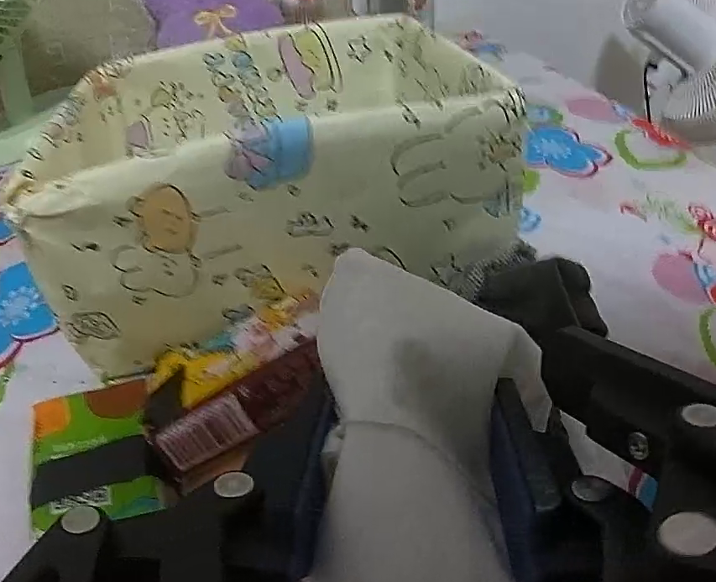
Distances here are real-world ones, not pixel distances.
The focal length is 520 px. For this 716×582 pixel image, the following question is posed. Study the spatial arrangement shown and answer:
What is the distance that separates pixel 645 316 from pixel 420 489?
18.2cm

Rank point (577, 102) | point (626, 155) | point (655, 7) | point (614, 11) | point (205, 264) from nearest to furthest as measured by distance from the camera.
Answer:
point (205, 264), point (626, 155), point (577, 102), point (655, 7), point (614, 11)

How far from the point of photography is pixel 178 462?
151 millimetres

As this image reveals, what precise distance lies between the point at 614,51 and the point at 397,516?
93.3 centimetres

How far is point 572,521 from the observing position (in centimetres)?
7.2

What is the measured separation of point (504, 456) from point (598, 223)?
0.221 metres

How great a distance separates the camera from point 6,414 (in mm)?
198

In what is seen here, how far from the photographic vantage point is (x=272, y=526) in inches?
2.98

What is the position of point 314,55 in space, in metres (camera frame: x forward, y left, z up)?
(0.279, 0.028, 0.136)

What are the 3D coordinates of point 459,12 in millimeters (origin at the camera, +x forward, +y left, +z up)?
(654, -140, 399)

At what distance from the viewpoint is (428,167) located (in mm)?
176

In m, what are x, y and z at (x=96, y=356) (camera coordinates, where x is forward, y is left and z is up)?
(0.197, 0.111, -0.029)

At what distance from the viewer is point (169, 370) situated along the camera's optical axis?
174mm

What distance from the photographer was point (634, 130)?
1.198ft

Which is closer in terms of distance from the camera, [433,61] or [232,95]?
[433,61]

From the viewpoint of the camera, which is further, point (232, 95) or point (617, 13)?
point (617, 13)

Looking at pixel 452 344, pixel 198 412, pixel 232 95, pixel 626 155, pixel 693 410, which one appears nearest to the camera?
pixel 693 410

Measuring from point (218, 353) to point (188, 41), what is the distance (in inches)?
16.30

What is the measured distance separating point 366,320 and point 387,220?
0.083 m

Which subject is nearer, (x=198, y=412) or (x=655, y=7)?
(x=198, y=412)

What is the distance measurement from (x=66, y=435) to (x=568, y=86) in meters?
0.487

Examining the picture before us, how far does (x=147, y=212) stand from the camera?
6.15 inches

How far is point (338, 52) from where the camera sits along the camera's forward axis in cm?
28.1
